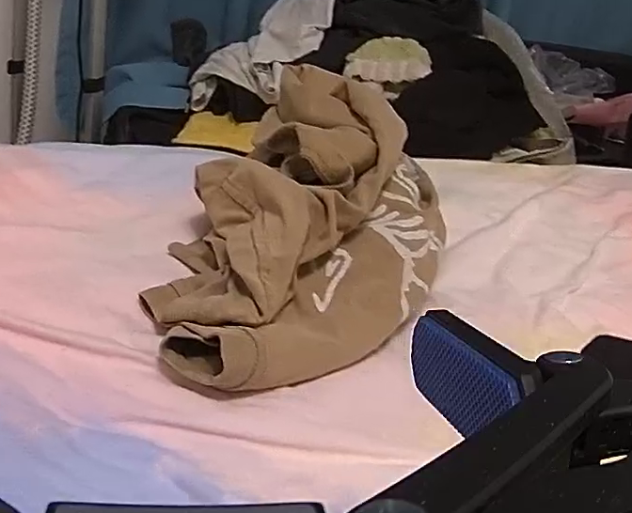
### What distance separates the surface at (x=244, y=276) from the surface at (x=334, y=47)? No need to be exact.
The 3D distance between the surface at (x=244, y=276) and the surface at (x=334, y=47) comes to 1.0m.

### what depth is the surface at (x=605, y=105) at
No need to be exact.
Looking through the camera, the surface at (x=605, y=105) is about 1.5m away.

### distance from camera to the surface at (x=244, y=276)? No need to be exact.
From the look of it, the surface at (x=244, y=276) is 0.4m from the camera.

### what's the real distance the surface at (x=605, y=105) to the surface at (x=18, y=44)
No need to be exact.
The distance separating the surface at (x=605, y=105) and the surface at (x=18, y=44) is roughly 1.3m.

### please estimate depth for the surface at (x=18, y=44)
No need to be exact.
The camera is separated from the surface at (x=18, y=44) by 1.2m.

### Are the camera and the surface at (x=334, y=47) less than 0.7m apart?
no

